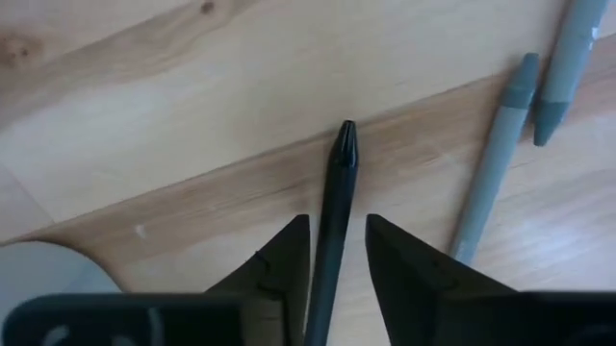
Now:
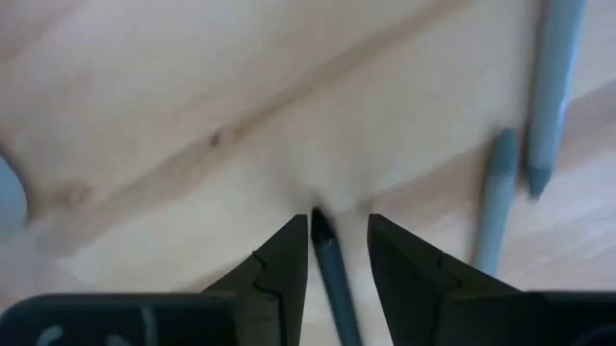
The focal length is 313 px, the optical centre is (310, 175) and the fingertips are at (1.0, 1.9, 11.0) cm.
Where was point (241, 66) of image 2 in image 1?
out of view
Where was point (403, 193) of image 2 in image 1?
[405, 119]
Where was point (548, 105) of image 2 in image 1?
[577, 32]
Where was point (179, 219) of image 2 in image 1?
[148, 105]
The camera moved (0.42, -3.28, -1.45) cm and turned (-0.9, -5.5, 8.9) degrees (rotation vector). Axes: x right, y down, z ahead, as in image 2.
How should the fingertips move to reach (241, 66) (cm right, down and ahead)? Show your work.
In image 1: out of view, so can't triangulate
Depth by eye ≈ 9.2 cm
Right of the camera = (x − centre x) × depth / focal length = (241 − 310) × 9.2 / 313 = -2.0 cm
Down from the camera = (y − centre y) × depth / focal length = (66 − 175) × 9.2 / 313 = -3.2 cm
From the fingertips = (right, down, depth) − fingertips = (-2.0, -3.2, 9.2) − (1.0, 1.9, 11.0) = (-3.0, -5.1, -1.8) cm
Between the fingers? no
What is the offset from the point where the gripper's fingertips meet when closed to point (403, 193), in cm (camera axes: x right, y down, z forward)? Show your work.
In image 1: (405, 119)
Lens distortion: small
Corrected for the turn = (405, 119) rotated by (0.9, 5.5, -8.9) degrees = (428, 95)
Disparity in y = 95 − 193 = -98 px
Pixels from centre = 95 − 175 = -80 px
Depth = (focal length × move down − pixels from centre × move ahead) / disparity = (313 × (-3.28) − (-80) × (-1.45)) / (-98) = (-1026.64 − 116) / (-98) = -1142.64 / (-98) = 11.7 cm
Right of the camera = (x − centre x) × depth / focal length = (403 − 310) × 11.7 / 313 = 3.5 cm
Down from the camera = (y − centre y) × depth / focal length = (193 − 175) × 11.7 / 313 = 0.7 cm
From the fingertips = (right, down, depth) − fingertips = (3.5, 0.7, 11.7) − (1.0, 1.9, 11.0) = (2.5, -1.2, 0.7) cm
Between the fingers? maybe
